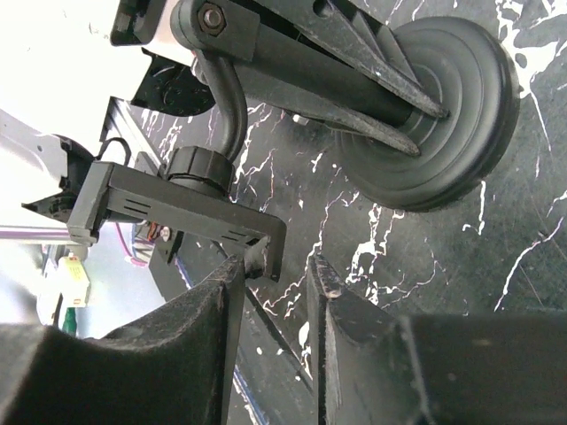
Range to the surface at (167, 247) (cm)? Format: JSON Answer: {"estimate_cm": 48.1}
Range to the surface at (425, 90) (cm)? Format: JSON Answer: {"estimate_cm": 20.9}
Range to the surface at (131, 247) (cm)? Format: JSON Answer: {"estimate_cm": 59.2}
